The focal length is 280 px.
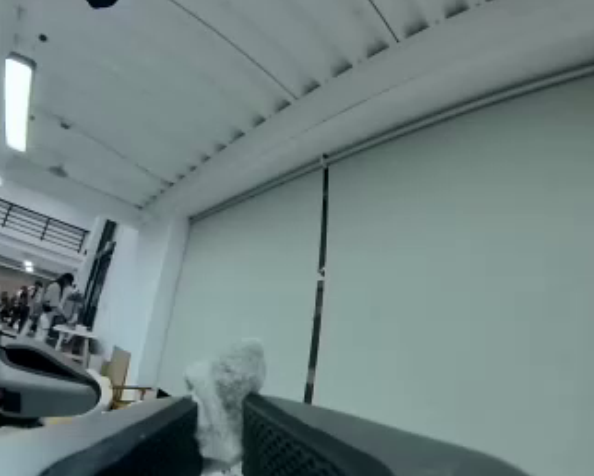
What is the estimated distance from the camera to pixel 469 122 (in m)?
1.407

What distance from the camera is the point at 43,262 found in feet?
14.374

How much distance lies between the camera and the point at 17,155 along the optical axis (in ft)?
7.250

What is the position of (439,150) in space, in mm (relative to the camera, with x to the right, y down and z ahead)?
(781, -468, 1478)

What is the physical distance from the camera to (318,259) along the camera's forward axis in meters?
1.742

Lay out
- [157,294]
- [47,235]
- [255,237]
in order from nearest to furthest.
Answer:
1. [255,237]
2. [157,294]
3. [47,235]

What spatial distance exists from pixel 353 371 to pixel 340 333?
0.698 ft

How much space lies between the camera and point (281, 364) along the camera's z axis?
1.594m

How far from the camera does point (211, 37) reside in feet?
4.762

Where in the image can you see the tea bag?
(225, 390)

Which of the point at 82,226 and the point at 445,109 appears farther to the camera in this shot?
the point at 82,226

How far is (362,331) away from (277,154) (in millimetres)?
1334

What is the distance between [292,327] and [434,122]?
1453 mm

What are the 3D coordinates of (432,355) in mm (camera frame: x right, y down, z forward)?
(604, 489, 1147)

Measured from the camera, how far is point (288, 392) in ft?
4.865

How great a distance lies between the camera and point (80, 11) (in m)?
1.098

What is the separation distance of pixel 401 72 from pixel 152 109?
1.804 metres

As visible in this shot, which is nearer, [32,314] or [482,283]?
[482,283]
